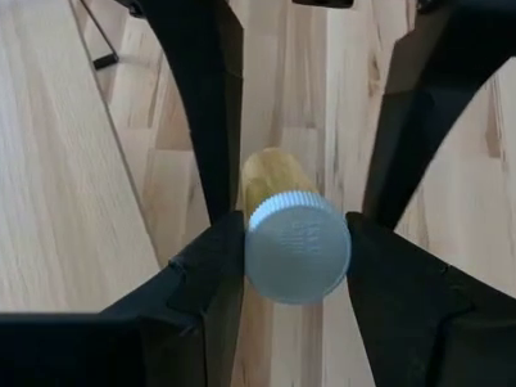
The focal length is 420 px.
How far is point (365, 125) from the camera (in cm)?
42.0
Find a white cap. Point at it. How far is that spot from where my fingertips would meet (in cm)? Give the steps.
Where the fingertips would meet: pixel (301, 233), depth ≈ 11.0 cm
White cap: pixel (299, 242), depth ≈ 9.4 cm
Ahead = object depth - fingertip depth = 9.4 - 11.0 = -1.6 cm
Right of the fingertips ≈ -0.2 cm
Down from the fingertips ≈ -0.1 cm
Total distance = √(ahead² + right² + down²) = √((-1.6)² + (-0.2)² + (-0.1)²) = 1.6 cm
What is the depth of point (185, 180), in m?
0.41
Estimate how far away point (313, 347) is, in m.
0.37
